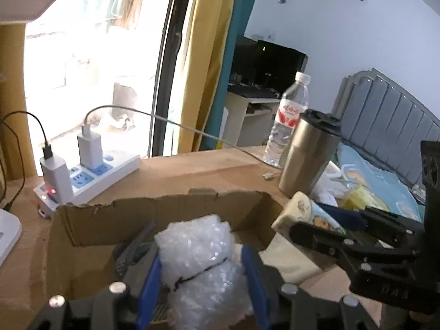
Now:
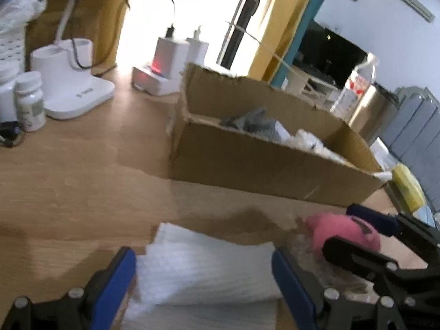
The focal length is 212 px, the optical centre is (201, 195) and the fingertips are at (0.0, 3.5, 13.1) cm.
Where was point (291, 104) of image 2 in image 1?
[184, 205]
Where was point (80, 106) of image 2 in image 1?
out of view
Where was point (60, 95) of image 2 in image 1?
out of view
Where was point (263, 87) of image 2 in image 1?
[144, 201]
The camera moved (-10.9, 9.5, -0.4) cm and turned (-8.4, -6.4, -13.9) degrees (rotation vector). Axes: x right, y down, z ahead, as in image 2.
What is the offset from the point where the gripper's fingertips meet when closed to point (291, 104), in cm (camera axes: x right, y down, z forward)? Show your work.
Match in image 1: (184, 205)
Lens distortion: too large to triangulate
Estimated depth ~ 24.4 cm
Right of the camera ~ 11.8 cm
Down from the camera ~ -12.1 cm
Offset = (right, down, depth) - fingertips = (11.8, -12.1, 24.4) - (0.0, 3.5, 13.1) = (11.8, -15.6, 11.3) cm
If I closed now, would that point be between the fingertips? no
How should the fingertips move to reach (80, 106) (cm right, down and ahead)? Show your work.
Match in image 1: out of view, so can't triangulate
Estimated depth ~ 19.5 cm
Right of the camera ~ -13.7 cm
Down from the camera ~ -10.0 cm
Offset = (right, down, depth) - fingertips = (-13.7, -10.0, 19.5) - (0.0, 3.5, 13.1) = (-13.7, -13.5, 6.4) cm
If I closed now, would that point be between the fingertips? no
